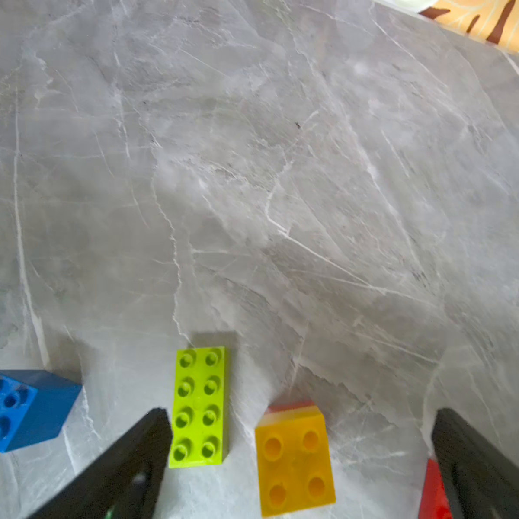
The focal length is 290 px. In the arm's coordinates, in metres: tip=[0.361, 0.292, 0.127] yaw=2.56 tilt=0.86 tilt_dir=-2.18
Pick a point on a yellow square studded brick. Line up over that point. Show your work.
Yellow square studded brick: pixel (293, 462)
Spot straight below the gripper: (299, 415)
Gap right in the picture ~ -0.003 m
Gap up in the picture ~ -0.017 m
Picture right, in the arm's axes = (cos(yaw), sin(yaw)) = (cos(2.56), sin(2.56)) = (-0.836, 0.549)
Picture up, in the arm's axes = (-sin(yaw), cos(yaw)) = (-0.549, -0.836)
Move = gap right * picture right + gap up * picture up = -0.003 * (-0.836, 0.549) + (-0.017) * (-0.549, -0.836) = (0.012, 0.013) m
New position = tip + move = (0.361, 0.292) + (0.012, 0.013) = (0.373, 0.305) m
Distance to move = sqrt(0.012**2 + 0.013**2) = 0.018 m
Already lined up (within 0.02 m)? 0.018 < 0.02, so yes
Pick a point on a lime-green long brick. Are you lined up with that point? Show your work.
Lime-green long brick: pixel (200, 406)
Spot straight below the gripper: (299, 415)
Gap right in the picture ~ -0.061 m
Gap up in the picture ~ 0.000 m
Picture right, in the arm's axes = (cos(yaw), sin(yaw)) = (cos(2.56), sin(2.56)) = (-0.836, 0.549)
Picture up, in the arm's axes = (-sin(yaw), cos(yaw)) = (-0.549, -0.836)
Move = gap right * picture right + gap up * picture up = -0.061 * (-0.836, 0.549) + 0.000 * (-0.549, -0.836) = (0.051, -0.033) m
New position = tip + move = (0.361, 0.292) + (0.051, -0.033) = (0.412, 0.259) m
Distance to move = sqrt(0.051**2 + (-0.033)**2) = 0.061 m
Lined up (within 0.02 m)? 0.061 >= 0.02, so no
